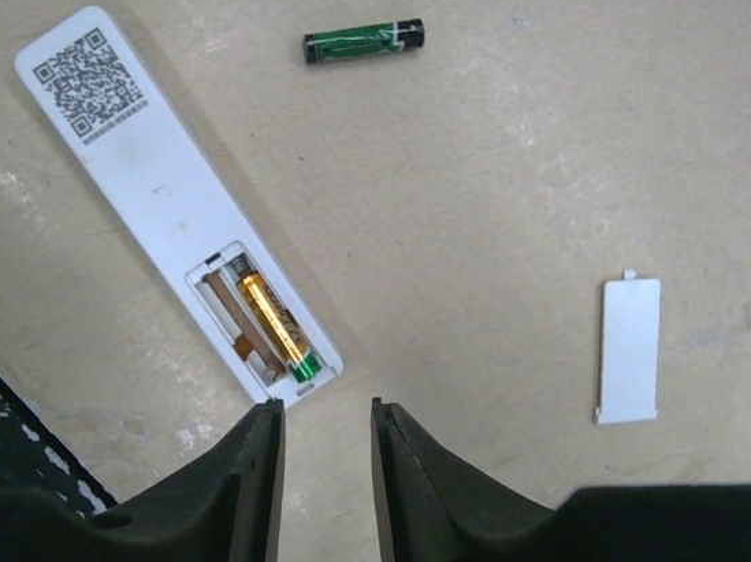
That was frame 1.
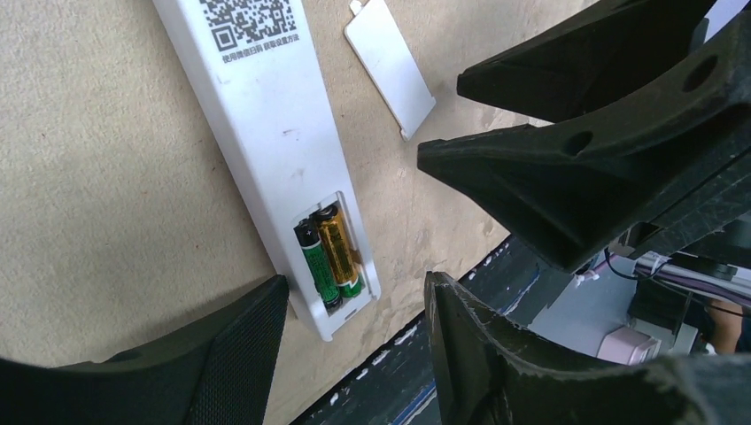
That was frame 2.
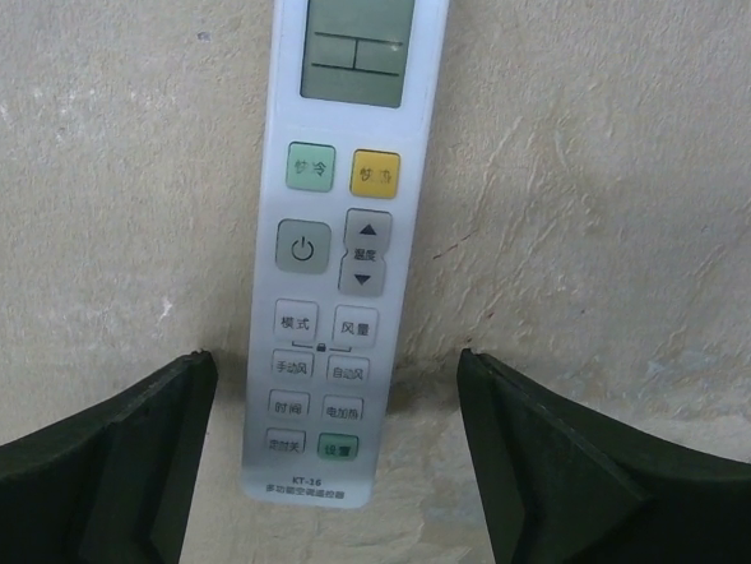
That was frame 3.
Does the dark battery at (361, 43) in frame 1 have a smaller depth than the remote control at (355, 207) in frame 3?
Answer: No
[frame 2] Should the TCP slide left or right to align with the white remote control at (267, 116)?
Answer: Left
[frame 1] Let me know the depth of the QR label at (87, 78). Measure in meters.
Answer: 0.189 meters
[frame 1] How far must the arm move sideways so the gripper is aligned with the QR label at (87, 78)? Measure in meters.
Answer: 0.078 meters to the left
